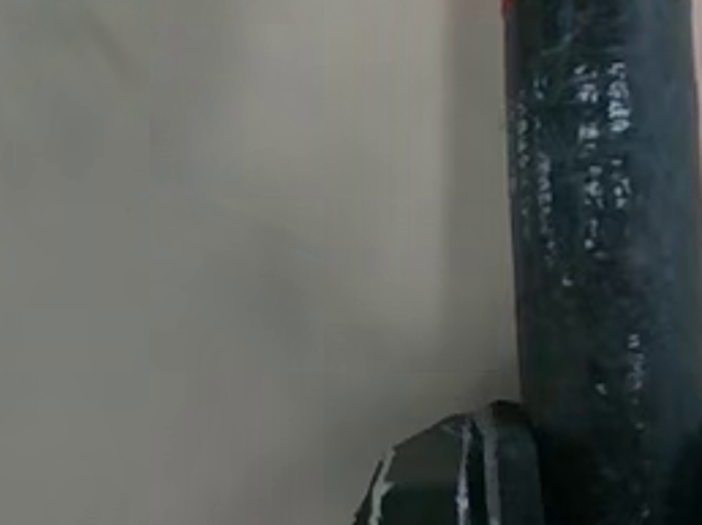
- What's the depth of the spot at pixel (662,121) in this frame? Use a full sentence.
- The spot at pixel (662,121) lies at roughly 89 millimeters from the camera.
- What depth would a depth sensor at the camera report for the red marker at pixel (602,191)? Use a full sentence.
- The estimated depth of the red marker at pixel (602,191) from the camera is 88 millimeters.
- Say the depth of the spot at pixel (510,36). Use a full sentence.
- The spot at pixel (510,36) lies at roughly 97 millimeters from the camera.
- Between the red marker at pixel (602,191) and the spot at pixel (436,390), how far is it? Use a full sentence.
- Between the spot at pixel (436,390) and the red marker at pixel (602,191), the distance is 27 millimeters.
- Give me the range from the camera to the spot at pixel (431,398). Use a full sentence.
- From the viewpoint of this photo, the spot at pixel (431,398) is 103 millimeters away.
